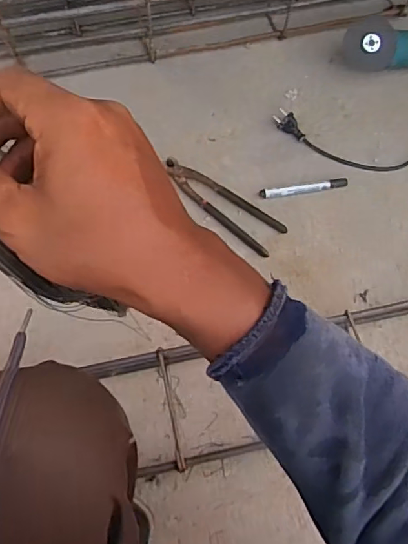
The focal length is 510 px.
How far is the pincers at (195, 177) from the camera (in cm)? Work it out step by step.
Edges: (169, 174), (267, 250)
Physical size ≈ 19.7 cm
Apparent size = sqrt((267 - 169)^2 + (250 - 174)^2) = 124 px
Depth = focal length * physical size / apparent size = 510 * 19.7 / 124 = 81.0 cm
